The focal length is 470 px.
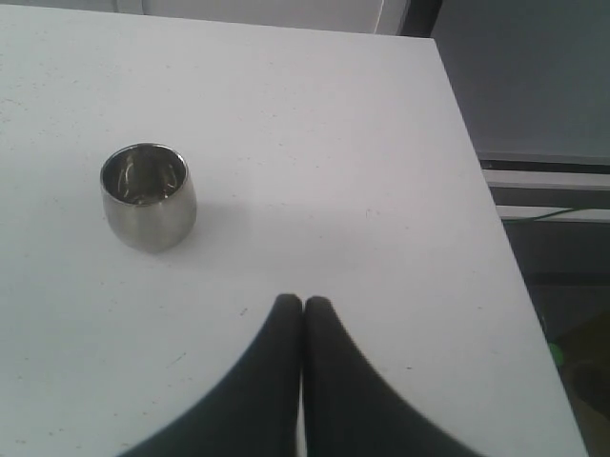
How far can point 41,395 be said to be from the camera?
0.342 metres

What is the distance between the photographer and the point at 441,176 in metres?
0.515

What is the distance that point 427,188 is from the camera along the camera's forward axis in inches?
19.75

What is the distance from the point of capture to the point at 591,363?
1.183m

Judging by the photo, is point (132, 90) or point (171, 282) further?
point (132, 90)

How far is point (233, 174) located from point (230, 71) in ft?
0.560

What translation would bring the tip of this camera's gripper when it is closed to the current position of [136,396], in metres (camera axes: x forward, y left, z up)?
(0.227, 0.122, -0.106)

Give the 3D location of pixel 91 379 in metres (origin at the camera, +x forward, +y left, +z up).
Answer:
(0.352, 0.157, -0.127)

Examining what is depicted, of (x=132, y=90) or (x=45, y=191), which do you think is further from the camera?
(x=132, y=90)

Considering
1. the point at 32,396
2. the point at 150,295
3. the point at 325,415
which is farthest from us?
the point at 150,295

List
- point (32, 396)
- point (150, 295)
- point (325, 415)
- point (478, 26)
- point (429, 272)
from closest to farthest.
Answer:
point (325, 415) → point (32, 396) → point (150, 295) → point (429, 272) → point (478, 26)

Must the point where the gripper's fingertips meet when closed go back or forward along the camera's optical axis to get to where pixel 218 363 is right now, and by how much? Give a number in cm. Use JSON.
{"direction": "forward", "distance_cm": 24.7}

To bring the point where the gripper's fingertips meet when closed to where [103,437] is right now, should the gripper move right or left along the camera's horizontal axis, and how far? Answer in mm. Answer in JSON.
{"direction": "left", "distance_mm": 139}

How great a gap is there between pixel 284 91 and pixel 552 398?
41.8 cm

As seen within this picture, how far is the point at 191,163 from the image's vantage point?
49.1cm

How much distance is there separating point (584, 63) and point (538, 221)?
58.1 cm

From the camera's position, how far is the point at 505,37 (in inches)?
40.84

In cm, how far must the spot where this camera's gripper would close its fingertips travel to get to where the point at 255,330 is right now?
27.8

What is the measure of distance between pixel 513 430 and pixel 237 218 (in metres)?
0.289

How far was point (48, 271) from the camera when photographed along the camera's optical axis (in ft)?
1.314

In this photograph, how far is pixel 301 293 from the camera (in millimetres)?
411

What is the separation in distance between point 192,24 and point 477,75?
74.2 centimetres

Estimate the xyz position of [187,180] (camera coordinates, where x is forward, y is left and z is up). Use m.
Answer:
(0.384, 0.095, 0.023)

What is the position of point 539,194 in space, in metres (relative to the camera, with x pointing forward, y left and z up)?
(1.445, -0.720, 0.043)

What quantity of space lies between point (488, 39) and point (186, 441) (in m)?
1.140

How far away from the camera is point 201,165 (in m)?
0.490

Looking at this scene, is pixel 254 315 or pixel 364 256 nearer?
pixel 254 315
